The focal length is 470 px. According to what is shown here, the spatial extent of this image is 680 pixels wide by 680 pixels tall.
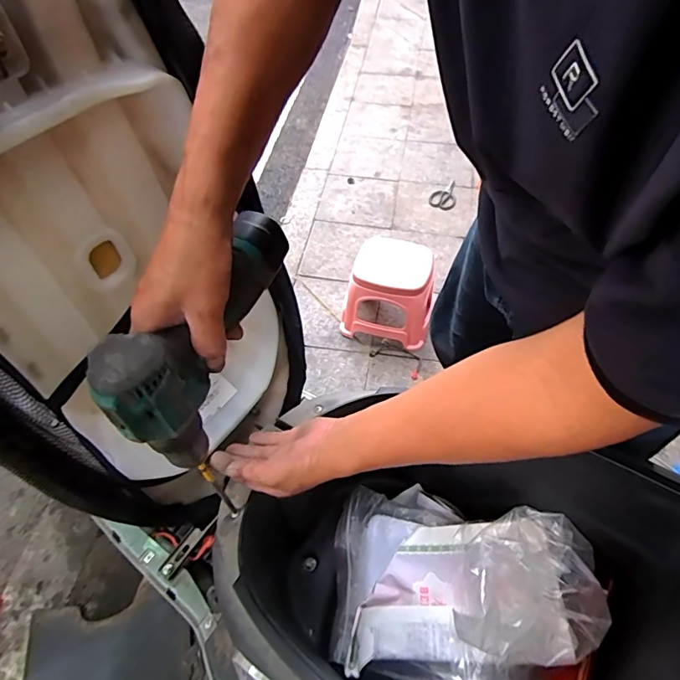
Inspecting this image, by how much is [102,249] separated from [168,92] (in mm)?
150

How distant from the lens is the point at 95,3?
0.351m

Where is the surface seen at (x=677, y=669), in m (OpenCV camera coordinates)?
(0.262, 0.256, 0.366)

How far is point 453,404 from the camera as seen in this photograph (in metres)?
0.344

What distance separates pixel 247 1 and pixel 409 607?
624 millimetres

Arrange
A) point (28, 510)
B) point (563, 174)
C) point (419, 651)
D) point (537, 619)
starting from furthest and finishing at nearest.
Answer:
point (28, 510), point (419, 651), point (537, 619), point (563, 174)

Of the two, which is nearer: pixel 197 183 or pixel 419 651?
pixel 197 183

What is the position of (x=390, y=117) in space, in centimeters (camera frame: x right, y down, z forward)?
(22.9, -100.4, 213.1)

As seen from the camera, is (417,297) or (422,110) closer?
(417,297)

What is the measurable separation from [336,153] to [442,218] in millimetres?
582

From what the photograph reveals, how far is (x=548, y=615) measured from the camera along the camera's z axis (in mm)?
492

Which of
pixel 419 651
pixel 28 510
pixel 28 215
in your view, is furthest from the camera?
pixel 28 510

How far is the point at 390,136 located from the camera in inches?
81.40

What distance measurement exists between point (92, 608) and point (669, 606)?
42.11 inches

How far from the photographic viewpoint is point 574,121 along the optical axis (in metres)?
0.175

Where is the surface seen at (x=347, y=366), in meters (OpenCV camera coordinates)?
(0.023, 0.075, 1.338)

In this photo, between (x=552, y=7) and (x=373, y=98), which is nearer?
(x=552, y=7)

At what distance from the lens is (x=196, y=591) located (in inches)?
27.26

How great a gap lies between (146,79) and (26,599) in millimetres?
1119

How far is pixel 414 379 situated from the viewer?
133.4 cm

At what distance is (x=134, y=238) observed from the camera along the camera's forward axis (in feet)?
1.469

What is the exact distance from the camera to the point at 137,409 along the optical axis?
33.1 centimetres

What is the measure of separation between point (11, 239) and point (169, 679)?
891 mm
